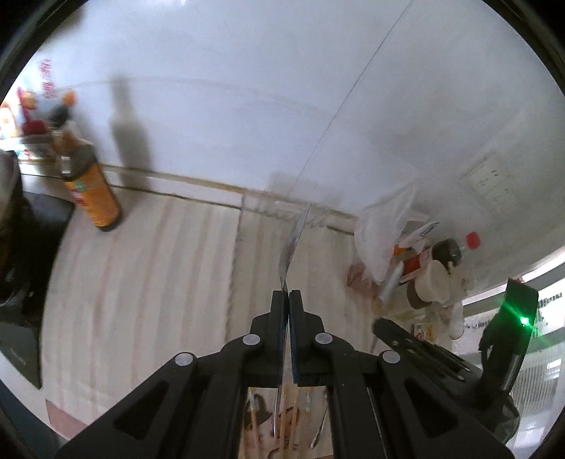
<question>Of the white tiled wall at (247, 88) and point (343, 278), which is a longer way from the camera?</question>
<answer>Point (343, 278)</answer>
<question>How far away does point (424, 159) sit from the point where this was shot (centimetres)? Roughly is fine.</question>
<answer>27 cm</answer>
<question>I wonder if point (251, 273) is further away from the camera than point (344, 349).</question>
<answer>Yes</answer>
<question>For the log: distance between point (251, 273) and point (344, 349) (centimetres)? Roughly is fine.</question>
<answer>31 cm</answer>
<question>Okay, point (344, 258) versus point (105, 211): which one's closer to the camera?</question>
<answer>Point (105, 211)</answer>
